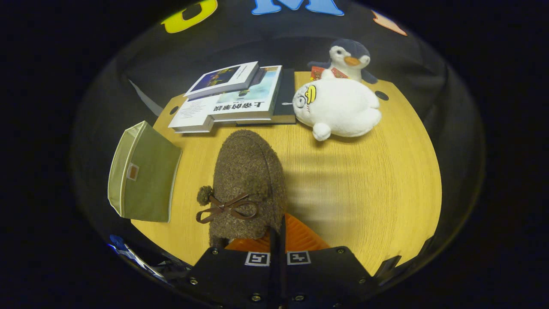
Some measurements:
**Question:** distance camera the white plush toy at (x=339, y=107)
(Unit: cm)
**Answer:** 22.8

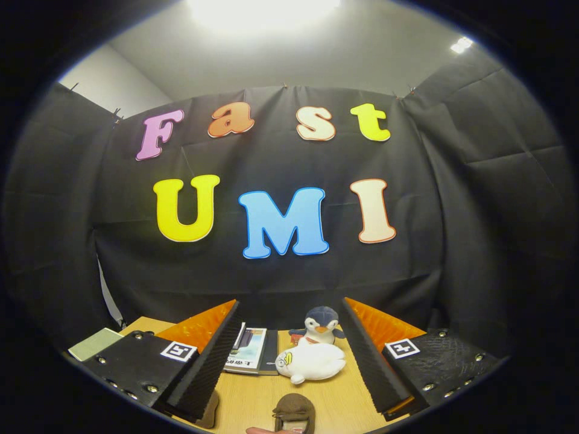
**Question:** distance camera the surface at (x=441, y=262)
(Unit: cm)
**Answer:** 73.9

